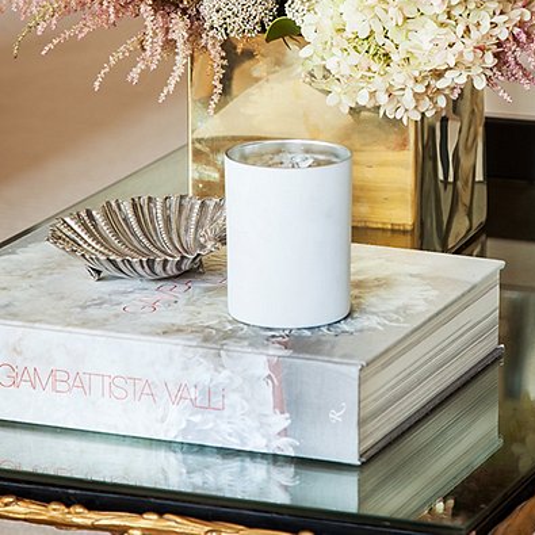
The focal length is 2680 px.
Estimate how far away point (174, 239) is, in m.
1.73
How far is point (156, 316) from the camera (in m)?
1.61
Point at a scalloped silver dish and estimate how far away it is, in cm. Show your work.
Location: (142, 234)
Opposite edges: (49, 241), (224, 229)
Size in the image = sqrt((224 - 49)^2 + (241 - 229)^2) = 175 px
Physical size ≈ 11.3 cm
Depth = focal length * physical size / size in the image = 2680 * 11.3 / 175 = 173.1 cm
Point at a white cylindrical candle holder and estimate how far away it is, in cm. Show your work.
Location: (289, 232)
Opposite edges: (287, 140), (289, 327)
Size in the image = sqrt((289 - 287)^2 + (327 - 140)^2) = 187 px
Physical size ≈ 11.0 cm
Depth = focal length * physical size / size in the image = 2680 * 11.0 / 187 = 157.6 cm
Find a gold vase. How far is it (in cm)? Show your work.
Location: (382, 149)
Opposite edges: (190, 87), (482, 203)
Size in the image = sqrt((482 - 190)^2 + (203 - 87)^2) = 314 px
Physical size ≈ 22.4 cm
Depth = focal length * physical size / size in the image = 2680 * 22.4 / 314 = 191.2 cm
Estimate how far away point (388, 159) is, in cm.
189.3
